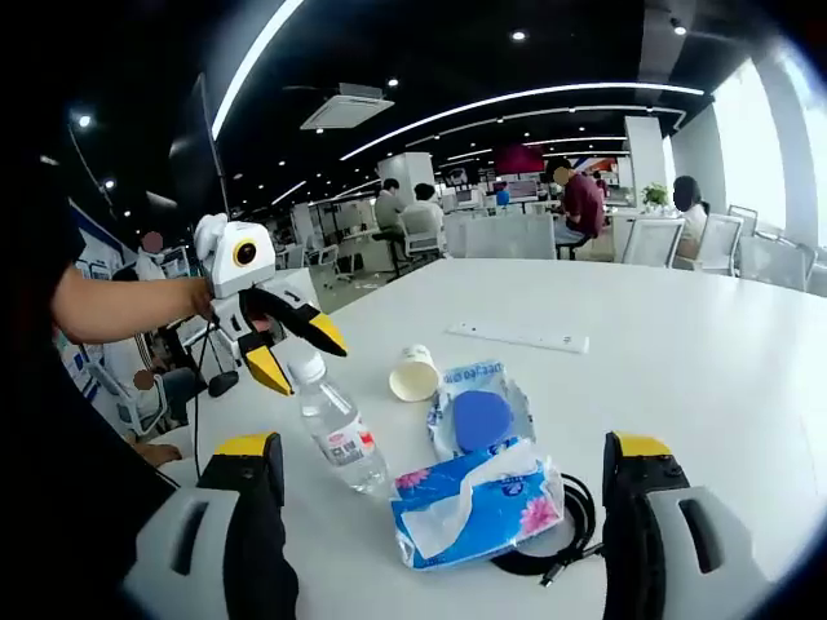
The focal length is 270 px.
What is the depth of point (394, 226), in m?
3.373
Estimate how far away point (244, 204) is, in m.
4.666
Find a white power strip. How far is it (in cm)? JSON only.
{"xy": [498, 332], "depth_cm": 56.1}
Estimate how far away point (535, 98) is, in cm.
324.9
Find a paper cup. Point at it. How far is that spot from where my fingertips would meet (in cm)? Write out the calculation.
Where the fingertips would meet: at (462, 426), depth: about 12.8 cm
Paper cup: at (415, 377), depth: about 39.8 cm
Ahead = object depth - fingertip depth = 39.8 - 12.8 = 27.0 cm
Right of the fingertips: about -4.8 cm
Down from the fingertips: about 3.8 cm
Distance = sqrt(ahead^2 + right^2 + down^2) = sqrt(27.0^2 + (-4.8)^2 + 3.8^2) = 27.7 cm
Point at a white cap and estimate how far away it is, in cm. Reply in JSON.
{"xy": [308, 368], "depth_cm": 20.6}
